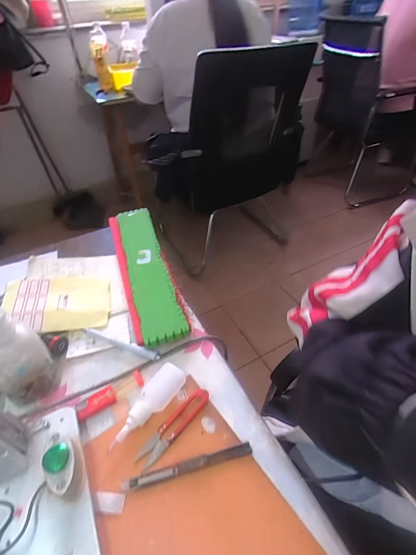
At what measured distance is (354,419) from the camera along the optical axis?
0.577ft

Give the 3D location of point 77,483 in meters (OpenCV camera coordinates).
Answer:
(-0.127, 0.201, 0.292)

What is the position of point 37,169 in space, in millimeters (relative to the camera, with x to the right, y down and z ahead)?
(-1007, -637, 1763)

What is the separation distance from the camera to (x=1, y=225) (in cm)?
184.5

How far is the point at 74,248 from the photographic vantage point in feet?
2.05

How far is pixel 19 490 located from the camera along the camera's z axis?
0.954 ft

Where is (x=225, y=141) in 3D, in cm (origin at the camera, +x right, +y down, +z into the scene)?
(7.0, -53.7, 118.0)

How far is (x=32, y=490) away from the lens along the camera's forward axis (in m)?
0.29

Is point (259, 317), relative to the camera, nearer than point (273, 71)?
No

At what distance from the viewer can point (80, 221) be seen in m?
1.93

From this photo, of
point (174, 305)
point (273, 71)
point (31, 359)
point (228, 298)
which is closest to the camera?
point (31, 359)

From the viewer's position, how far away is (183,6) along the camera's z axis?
79.8 cm

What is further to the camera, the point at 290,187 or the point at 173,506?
the point at 290,187

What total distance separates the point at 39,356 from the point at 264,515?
301mm

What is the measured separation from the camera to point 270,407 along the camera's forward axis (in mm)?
499

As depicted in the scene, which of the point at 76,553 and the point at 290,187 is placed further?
the point at 290,187

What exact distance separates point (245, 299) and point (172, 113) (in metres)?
0.84

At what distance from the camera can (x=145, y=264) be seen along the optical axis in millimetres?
522

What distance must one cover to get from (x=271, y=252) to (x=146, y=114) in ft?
2.98

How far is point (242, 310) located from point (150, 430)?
107.3 cm

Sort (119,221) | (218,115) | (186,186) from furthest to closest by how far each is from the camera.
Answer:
(186,186), (218,115), (119,221)

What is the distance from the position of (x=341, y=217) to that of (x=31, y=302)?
5.651 ft

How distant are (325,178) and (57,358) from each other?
2187 mm
